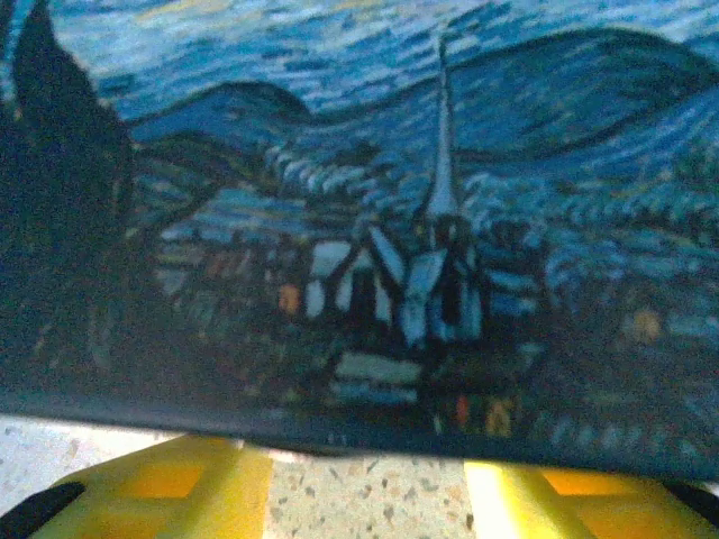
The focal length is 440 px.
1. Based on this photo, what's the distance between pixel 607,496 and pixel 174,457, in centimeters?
Close to 7 centimeters.
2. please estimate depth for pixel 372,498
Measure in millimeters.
It's about 111 millimeters away.
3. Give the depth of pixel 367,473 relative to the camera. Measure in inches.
Looks like 4 inches.
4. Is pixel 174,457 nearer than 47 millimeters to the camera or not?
no
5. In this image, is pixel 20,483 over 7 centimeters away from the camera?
yes
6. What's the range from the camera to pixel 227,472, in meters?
Depth: 0.07 meters.
